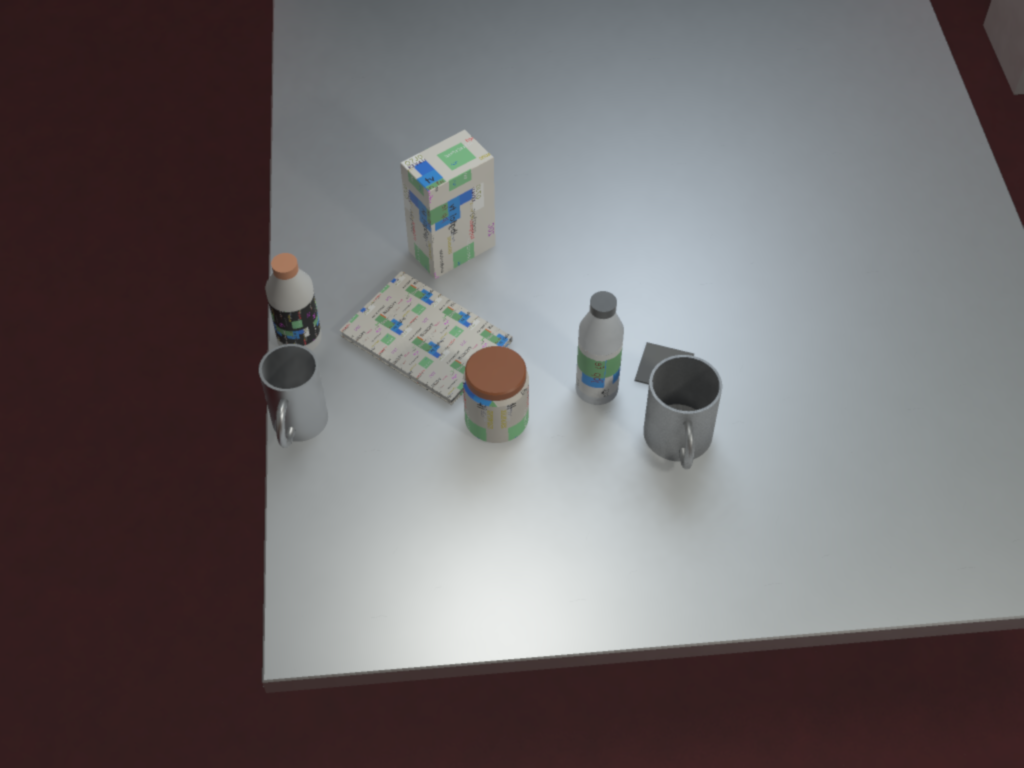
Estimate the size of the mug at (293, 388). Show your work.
Real size ≈ 11.4 cm
Opposite edges: (283, 345), (306, 439)
Apparent size = sqrt((306 - 283)^2 + (439 - 345)^2) = 97 px
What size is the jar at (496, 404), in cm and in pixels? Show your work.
Real size ≈ 11.4 cm
Opposite edges: (496, 346), (496, 442)
Apparent size = 442 - 346 = 96 px
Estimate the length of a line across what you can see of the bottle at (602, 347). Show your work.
Real size ≈ 4.9 cm
Opposite edges: (578, 346), (621, 349)
Apparent size = sqrt((621 - 578)^2 + (349 - 346)^2) = 43 px
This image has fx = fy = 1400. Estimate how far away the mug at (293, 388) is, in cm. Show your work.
Depth = focal length * real size / apparent size = 1400 * 11.4 / 97 = 164.5 cm
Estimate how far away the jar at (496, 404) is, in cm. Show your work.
Depth = focal length * real size / apparent size = 1400 * 11.4 / 96 = 166.2 cm
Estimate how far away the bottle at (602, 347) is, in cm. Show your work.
Depth = focal length * real size / apparent size = 1400 * 4.9 / 43 = 159.5 cm
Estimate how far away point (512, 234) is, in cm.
183.3
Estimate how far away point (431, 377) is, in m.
1.683
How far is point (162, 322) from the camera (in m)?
2.944
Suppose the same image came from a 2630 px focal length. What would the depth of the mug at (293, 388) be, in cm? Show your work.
Depth = focal length * real size / apparent size = 2630 * 11.4 / 97 = 309.1 cm
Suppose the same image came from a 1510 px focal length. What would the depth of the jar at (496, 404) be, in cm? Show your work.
Depth = focal length * real size / apparent size = 1510 * 11.4 / 96 = 179.3 cm
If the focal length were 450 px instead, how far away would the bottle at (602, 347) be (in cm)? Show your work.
Depth = focal length * real size / apparent size = 450 * 4.9 / 43 = 51.3 cm
